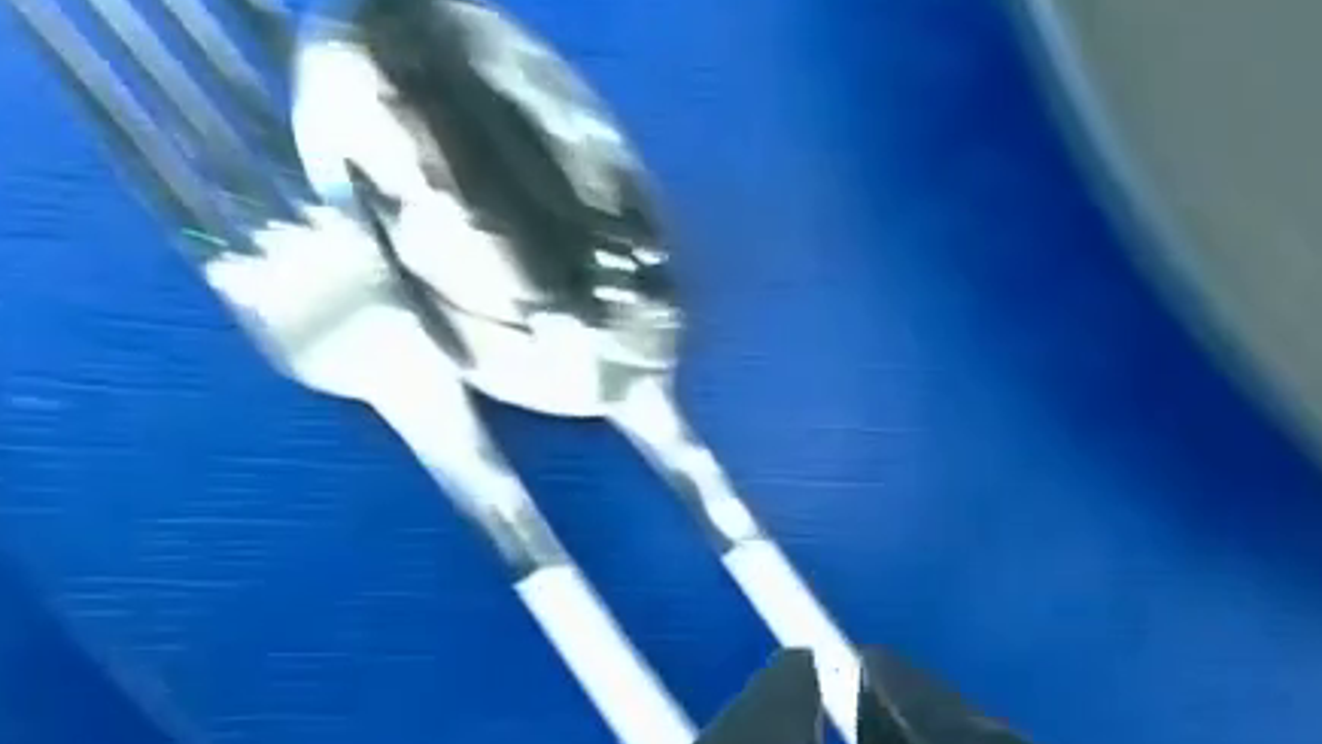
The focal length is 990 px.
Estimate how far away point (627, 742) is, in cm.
12.8
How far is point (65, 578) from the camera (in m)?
0.12
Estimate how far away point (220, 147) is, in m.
0.12
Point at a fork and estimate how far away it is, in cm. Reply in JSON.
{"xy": [293, 262], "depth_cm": 11.7}
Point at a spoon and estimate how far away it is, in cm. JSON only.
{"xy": [460, 144], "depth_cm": 11.9}
